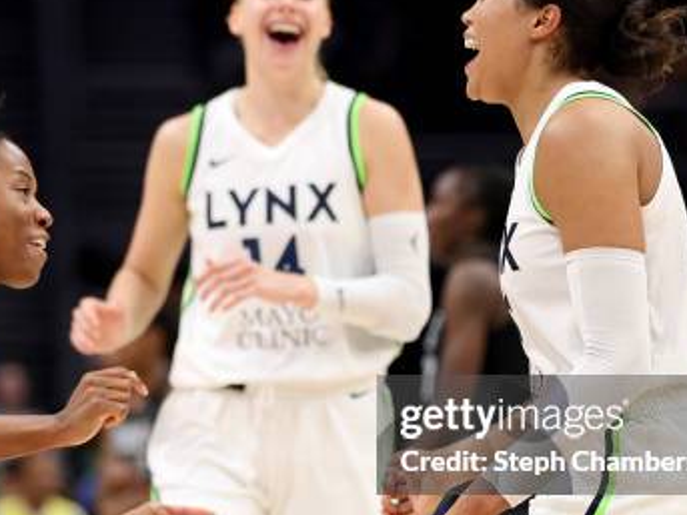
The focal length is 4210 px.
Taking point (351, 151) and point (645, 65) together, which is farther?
point (351, 151)

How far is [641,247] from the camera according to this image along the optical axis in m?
7.93

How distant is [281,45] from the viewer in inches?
457

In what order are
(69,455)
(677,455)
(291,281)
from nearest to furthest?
(677,455) < (291,281) < (69,455)

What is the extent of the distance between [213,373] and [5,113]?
17689mm

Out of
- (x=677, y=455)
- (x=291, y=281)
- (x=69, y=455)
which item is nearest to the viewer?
(x=677, y=455)

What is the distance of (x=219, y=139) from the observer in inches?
453

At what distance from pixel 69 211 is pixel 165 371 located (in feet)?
24.6

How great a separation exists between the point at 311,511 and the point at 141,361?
21.4 ft

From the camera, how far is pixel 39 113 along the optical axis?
1129 inches

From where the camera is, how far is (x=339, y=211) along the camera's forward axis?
11.3 meters

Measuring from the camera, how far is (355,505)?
36.3ft

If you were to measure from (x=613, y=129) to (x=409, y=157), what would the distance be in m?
3.45

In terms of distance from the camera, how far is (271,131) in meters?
11.5

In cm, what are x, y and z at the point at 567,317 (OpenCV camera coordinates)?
(44, 12, 824)

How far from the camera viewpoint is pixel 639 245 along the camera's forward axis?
312 inches

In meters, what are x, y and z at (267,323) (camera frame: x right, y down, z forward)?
(-0.20, 0.18, 11.20)

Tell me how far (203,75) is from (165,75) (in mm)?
356

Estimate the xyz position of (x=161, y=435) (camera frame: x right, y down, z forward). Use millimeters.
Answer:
(-491, 481, 11337)

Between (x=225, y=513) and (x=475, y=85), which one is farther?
(x=225, y=513)

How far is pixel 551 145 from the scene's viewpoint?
7.97m

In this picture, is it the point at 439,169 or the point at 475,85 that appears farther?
the point at 439,169

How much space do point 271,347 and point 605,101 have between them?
3210 millimetres
